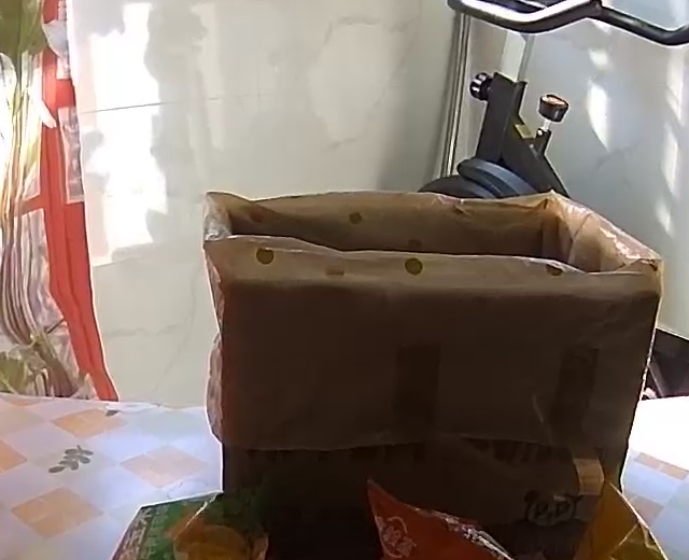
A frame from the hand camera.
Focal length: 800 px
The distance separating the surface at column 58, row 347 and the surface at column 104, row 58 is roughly 24.0 inches.
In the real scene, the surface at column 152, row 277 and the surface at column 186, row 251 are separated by 3.5 inches, point to point.
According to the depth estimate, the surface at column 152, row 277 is 62.4 inches from the camera.
